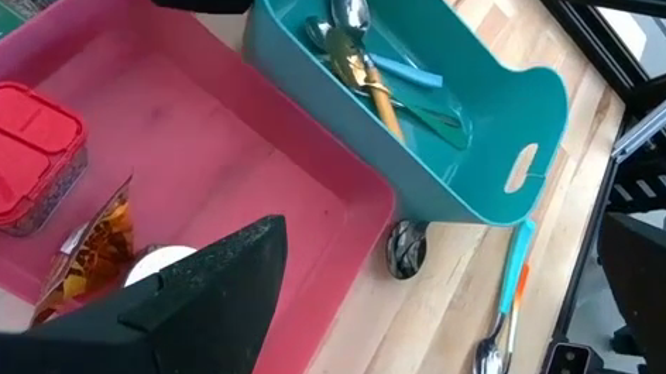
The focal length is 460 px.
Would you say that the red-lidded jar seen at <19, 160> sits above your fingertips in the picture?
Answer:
yes
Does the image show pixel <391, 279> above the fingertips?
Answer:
no
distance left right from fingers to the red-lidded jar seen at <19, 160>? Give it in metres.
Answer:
left: 0.200 metres
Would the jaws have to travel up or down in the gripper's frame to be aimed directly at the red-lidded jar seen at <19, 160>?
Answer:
down
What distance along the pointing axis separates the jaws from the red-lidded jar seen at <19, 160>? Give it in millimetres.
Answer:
111 millimetres
